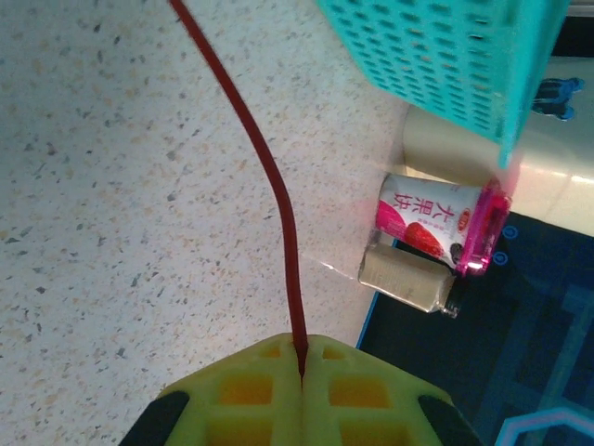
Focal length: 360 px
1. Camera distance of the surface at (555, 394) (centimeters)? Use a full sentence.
The range from the camera to the surface at (555, 394) is 44 centimeters.
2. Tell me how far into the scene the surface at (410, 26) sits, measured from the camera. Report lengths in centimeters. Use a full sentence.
The camera is separated from the surface at (410, 26) by 14 centimeters.
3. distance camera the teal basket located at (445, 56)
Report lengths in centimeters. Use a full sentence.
Relative to the camera, the teal basket located at (445, 56) sits at a depth of 15 centimeters.
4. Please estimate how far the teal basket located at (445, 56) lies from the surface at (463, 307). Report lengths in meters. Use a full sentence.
Measured in 3D, the distance from the teal basket located at (445, 56) to the surface at (463, 307) is 0.43 meters.
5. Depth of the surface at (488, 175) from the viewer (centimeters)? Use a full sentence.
From the viewpoint of this photo, the surface at (488, 175) is 35 centimeters away.
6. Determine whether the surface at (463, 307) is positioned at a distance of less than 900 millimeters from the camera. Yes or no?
yes
